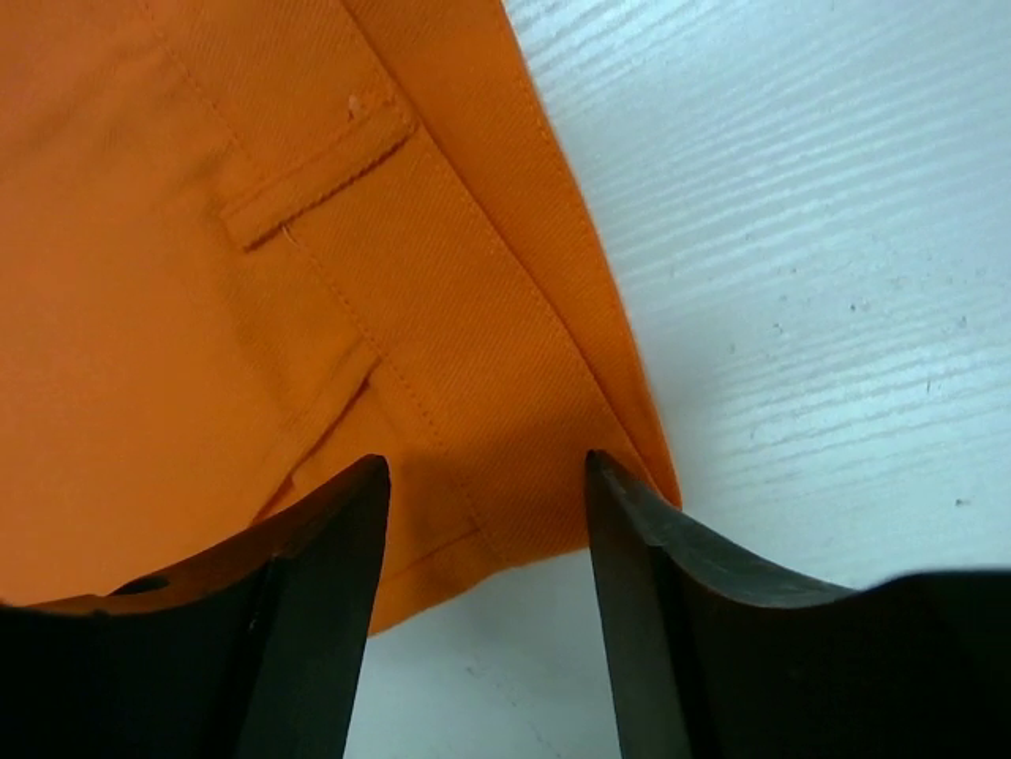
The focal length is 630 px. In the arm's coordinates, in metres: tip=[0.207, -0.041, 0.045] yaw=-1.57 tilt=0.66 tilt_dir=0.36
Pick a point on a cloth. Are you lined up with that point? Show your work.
Cloth: pixel (300, 245)
Where the gripper would land if lowered vertically: (504, 442)
Offset right in the image ~ -0.053 m
Offset up in the image ~ 0.050 m
Image right, in the arm's axes = (cos(yaw), sin(yaw)) = (cos(-1.57), sin(-1.57)) = (0.001, -1.000)
Image up, in the arm's axes = (-sin(yaw), cos(yaw)) = (1.000, 0.001)
Move = offset right * image right + offset up * image up = -0.053 * (0.001, -1.000) + 0.050 * (1.000, 0.001) = (0.050, 0.053) m
Goal = tip + move = (0.207, -0.041) + (0.050, 0.053) = (0.257, 0.012) m
Length of the move = sqrt(0.050**2 + 0.053**2) = 0.073 m
Lined up (within 0.02 m)? 0.073 >= 0.02, so no
